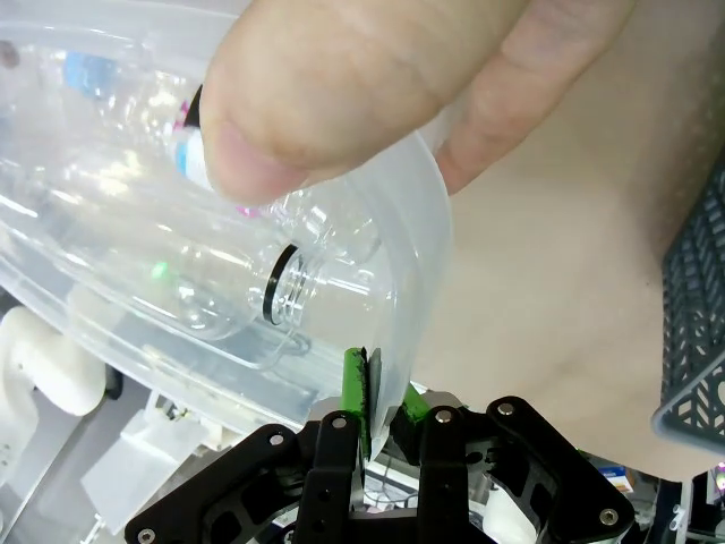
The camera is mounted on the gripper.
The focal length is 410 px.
Of the spot at pixel <474, 239> and the spot at pixel <470, 371>, nearest the camera position is the spot at pixel <474, 239>.
The segment joining the spot at pixel <20, 392> and the spot at pixel <641, 209> has a length of 34.4 inches.
The z-distance from the camera to the spot at pixel <641, 209> is 8.9 inches.
